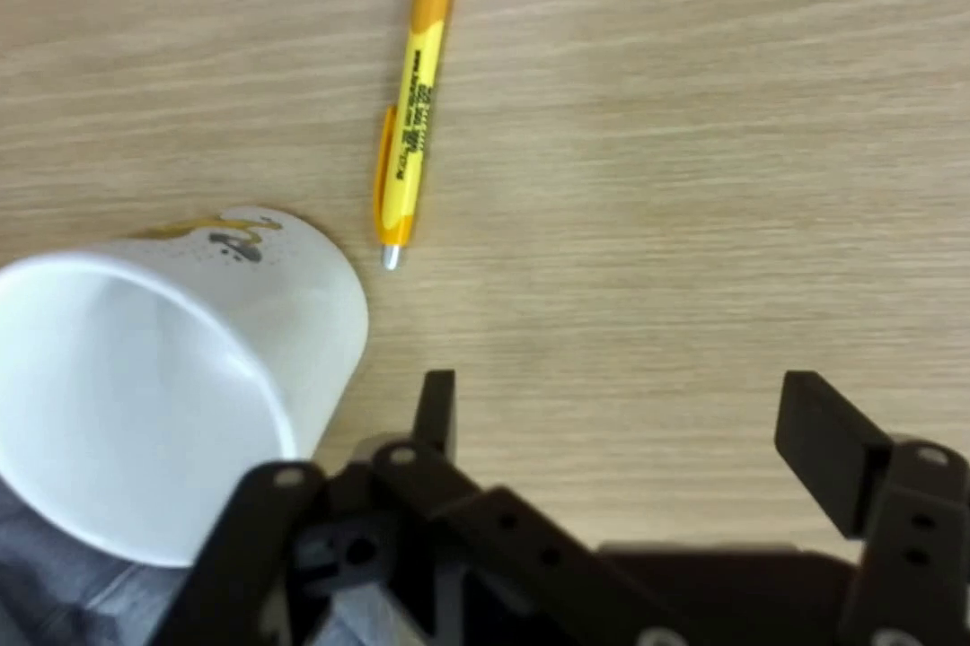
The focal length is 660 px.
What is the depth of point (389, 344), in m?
0.24
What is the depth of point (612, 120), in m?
0.20
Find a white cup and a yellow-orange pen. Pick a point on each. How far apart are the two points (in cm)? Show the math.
White cup: at (290, 296), depth ≈ 18.0 cm
Yellow-orange pen: at (410, 126), depth ≈ 19.9 cm
Offset in the image plane ≈ 6.1 cm
Depth offset = 19.9 - 18.0 = 1.9 cm
Straight-line distance = sqrt(offset in the image plane^2 + depth offset^2) = sqrt(6.1^2 + 1.9^2) = 6.4 cm
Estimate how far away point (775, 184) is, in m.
0.20
